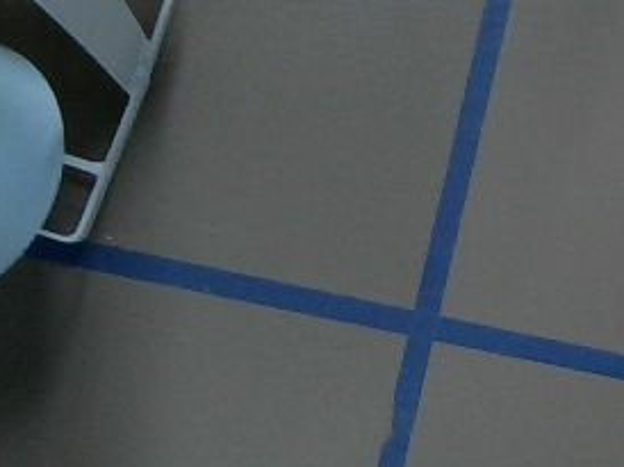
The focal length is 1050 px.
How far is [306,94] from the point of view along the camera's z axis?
0.397 metres

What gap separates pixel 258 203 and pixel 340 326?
5.5cm

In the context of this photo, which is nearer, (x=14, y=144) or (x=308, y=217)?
(x=14, y=144)

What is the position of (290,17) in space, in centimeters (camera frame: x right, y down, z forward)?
(-0.8, -8.1, 39.7)

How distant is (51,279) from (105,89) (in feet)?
0.231

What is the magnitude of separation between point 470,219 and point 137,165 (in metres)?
0.124

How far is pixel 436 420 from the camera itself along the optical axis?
1.300ft

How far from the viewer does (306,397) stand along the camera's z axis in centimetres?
39.5

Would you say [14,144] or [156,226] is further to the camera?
[156,226]

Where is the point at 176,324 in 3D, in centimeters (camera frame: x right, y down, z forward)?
(-4.8, 3.3, 39.4)

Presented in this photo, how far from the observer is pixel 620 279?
400 millimetres

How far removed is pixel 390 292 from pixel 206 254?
0.227ft

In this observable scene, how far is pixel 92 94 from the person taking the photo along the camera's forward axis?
393mm

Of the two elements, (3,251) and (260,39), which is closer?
(3,251)

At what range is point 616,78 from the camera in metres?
0.401

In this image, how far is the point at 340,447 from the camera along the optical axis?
39.4cm

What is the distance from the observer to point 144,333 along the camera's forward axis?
39.3 centimetres

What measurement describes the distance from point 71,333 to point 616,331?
0.202 metres

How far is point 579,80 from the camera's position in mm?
401

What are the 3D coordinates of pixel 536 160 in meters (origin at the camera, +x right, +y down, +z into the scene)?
(0.086, -0.028, 0.400)
